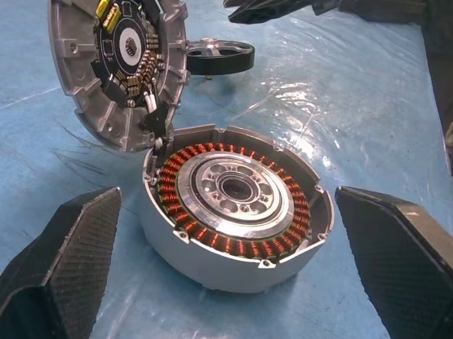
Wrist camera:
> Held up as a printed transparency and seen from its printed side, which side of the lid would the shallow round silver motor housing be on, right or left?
right
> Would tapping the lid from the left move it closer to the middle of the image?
yes
